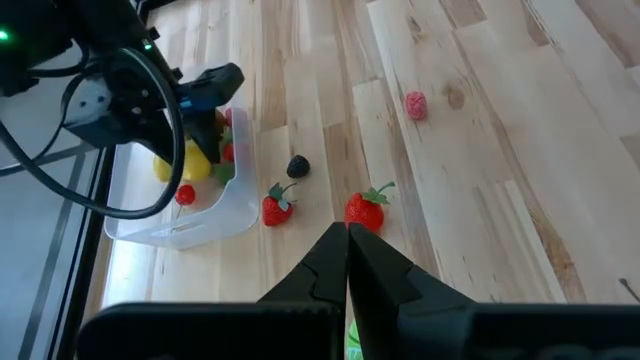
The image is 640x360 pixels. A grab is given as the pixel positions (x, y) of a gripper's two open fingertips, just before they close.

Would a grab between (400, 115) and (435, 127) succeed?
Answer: No

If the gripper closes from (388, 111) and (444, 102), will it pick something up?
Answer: Yes

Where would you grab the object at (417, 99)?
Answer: [[397, 110], [435, 106]]

